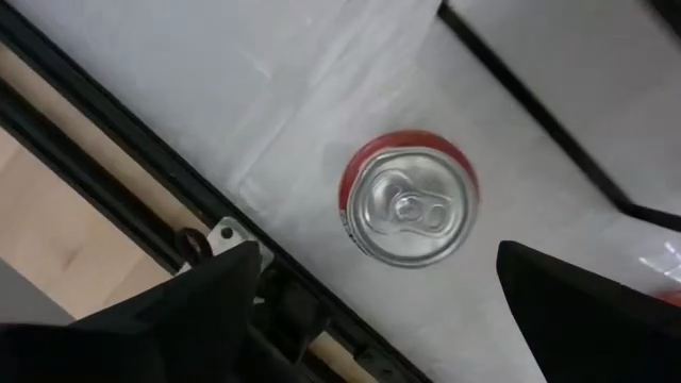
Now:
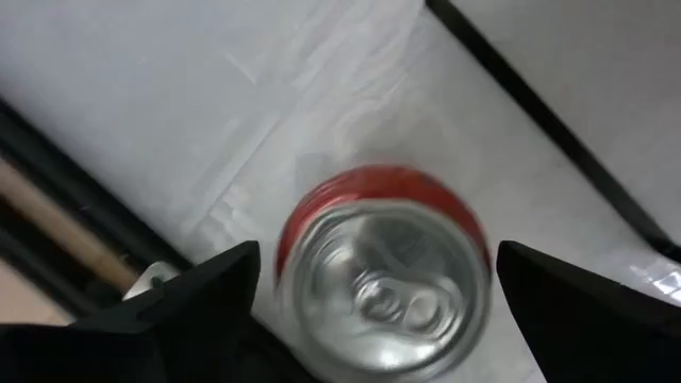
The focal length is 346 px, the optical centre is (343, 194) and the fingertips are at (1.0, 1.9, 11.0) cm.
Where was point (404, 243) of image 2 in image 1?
[424, 173]
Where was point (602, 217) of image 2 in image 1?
[575, 182]
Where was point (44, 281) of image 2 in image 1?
[139, 231]
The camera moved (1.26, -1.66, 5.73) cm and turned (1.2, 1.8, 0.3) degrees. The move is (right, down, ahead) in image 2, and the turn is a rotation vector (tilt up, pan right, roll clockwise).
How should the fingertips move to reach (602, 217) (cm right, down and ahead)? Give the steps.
In image 1: (575, 182)
Lens distortion: small
Corrected for the turn = (575, 182) rotated by (-1.2, -1.8, -0.3) degrees = (559, 188)
Parallax in x = 559 − 602 = -43 px
Pixels from centre = 559 − 343 = 216 px
Depth = (focal length × move right − pixels from centre × move ahead) / parallax = (346 × 1.26 − 216 × 5.73) / (-43) = (435.96 − 1237.68) / (-43) = -801.72 / (-43) = 18.6 cm
Right of the camera ≈ 14.1 cm
Down from the camera ≈ 1.3 cm
Offset = (right, down, depth) − fingertips = (14.1, 1.3, 18.6) − (1.0, 1.9, 11.0) = (13.1, -0.6, 7.6) cm
Between the fingers? no
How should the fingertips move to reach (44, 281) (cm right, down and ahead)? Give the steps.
In image 1: (139, 231)
Lens distortion: small
Corrected for the turn = (139, 231) rotated by (-1.2, -1.8, -0.3) degrees = (124, 240)
Parallax in x = 124 − 44 = 80 px
Pixels from centre = 124 − 343 = -219 px
Depth = (focal length × move right − pixels from centre × move ahead) / parallax = (346 × 1.26 − (-219) × 5.73) / 80 = (435.96 − (-1254.87)) / 80 = 1690.83 / 80 = 21.1 cm
Right of the camera ≈ -18.5 cm
Down from the camera ≈ 5.4 cm
Offset = (right, down, depth) − fingertips = (-18.5, 5.4, 21.1) − (1.0, 1.9, 11.0) = (-19.5, 3.5, 10.1) cm
Between the fingers? no
